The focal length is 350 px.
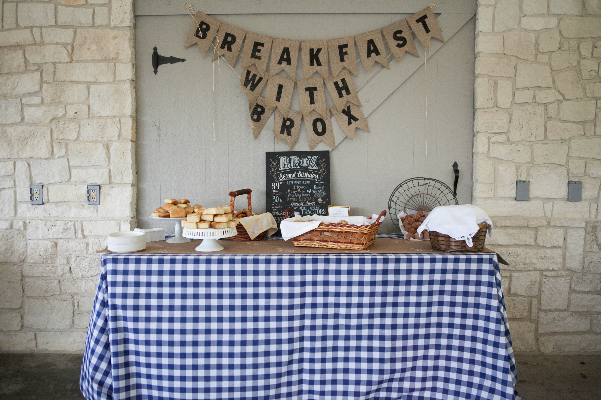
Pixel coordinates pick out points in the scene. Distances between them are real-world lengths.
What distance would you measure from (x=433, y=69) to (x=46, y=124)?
275cm

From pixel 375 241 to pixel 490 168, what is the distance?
103 cm

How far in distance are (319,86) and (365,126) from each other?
16.9 inches

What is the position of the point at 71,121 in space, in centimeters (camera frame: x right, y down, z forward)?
(-159, -55, 244)

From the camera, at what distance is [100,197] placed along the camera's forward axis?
8.07 feet

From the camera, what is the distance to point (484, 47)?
240 centimetres

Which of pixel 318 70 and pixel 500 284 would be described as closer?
pixel 500 284

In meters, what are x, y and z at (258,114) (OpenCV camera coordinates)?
(-0.30, -0.61, 2.48)

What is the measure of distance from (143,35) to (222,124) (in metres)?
0.83

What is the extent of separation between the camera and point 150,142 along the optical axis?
2.53m

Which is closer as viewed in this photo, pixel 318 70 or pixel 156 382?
pixel 156 382

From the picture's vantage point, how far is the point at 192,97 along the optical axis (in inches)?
99.2

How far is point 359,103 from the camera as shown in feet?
8.11

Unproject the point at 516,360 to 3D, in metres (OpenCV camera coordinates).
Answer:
(1.48, 1.10, 2.40)

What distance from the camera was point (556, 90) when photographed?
2.40 metres

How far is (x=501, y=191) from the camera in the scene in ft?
8.00

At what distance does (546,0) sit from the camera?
237 cm

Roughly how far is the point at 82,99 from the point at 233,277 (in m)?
1.78

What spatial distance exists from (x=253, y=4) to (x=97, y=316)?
2.19m

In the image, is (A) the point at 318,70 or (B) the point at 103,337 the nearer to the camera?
(B) the point at 103,337

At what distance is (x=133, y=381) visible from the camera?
1663 mm
